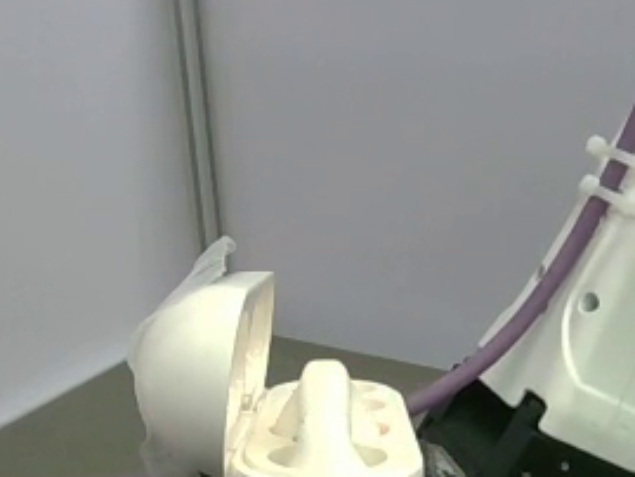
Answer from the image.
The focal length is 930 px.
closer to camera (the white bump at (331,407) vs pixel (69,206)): The white bump at (331,407)
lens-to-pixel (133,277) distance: 102.1 cm
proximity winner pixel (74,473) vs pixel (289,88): Pixel (74,473)
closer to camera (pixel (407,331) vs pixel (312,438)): Pixel (312,438)
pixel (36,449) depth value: 80.2 cm
